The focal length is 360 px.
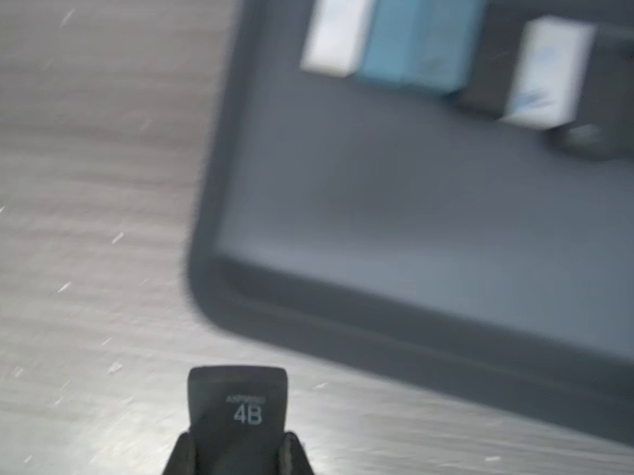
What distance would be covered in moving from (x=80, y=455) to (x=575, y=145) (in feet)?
1.002

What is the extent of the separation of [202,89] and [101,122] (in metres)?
0.062

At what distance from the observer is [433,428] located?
206 mm

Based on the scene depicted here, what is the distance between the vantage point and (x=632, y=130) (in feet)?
0.651

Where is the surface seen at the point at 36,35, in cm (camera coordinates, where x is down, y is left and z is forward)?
(-11.3, 16.6, 18.8)

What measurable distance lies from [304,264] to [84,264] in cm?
12.8

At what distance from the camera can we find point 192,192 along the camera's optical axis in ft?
0.636

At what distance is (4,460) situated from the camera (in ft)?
0.611

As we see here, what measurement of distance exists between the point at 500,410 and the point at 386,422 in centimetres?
5.3

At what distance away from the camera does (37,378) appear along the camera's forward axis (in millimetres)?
188

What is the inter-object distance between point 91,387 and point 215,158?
0.146 metres

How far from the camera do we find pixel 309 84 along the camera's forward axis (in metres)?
0.197

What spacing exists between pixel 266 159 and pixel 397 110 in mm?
71

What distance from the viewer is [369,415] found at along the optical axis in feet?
0.668

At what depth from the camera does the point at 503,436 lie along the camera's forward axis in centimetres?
20.9

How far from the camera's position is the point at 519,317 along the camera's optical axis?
0.675 feet

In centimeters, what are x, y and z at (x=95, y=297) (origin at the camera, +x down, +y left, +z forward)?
(3.3, 13.0, 19.1)

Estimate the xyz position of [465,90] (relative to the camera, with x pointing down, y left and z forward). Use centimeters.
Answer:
(-6.6, -6.8, 19.3)
